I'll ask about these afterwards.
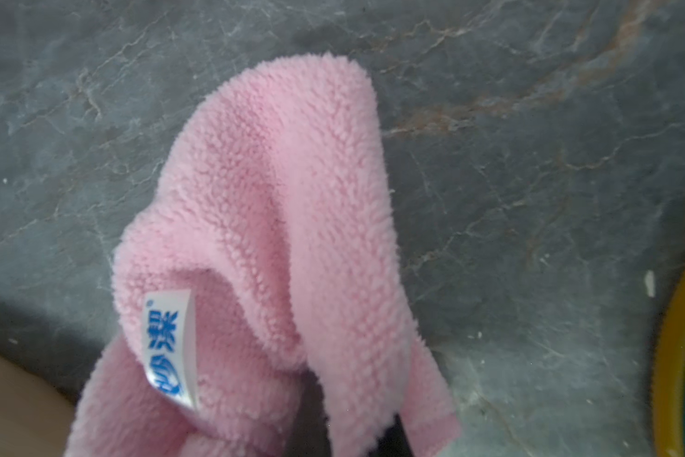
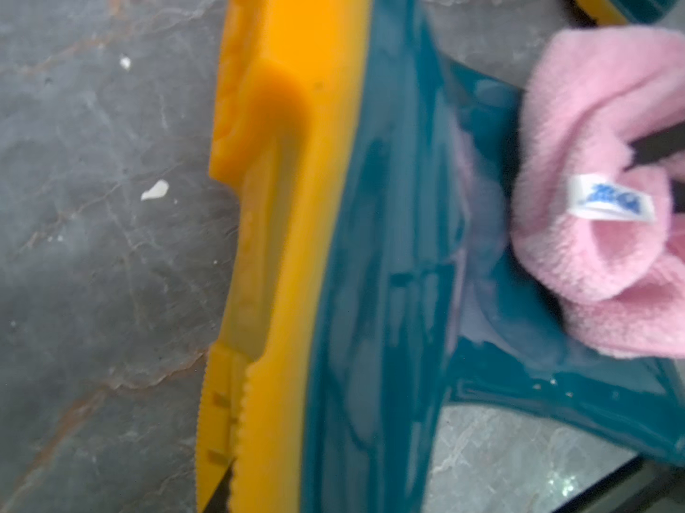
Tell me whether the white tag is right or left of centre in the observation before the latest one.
left
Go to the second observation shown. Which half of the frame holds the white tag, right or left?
right
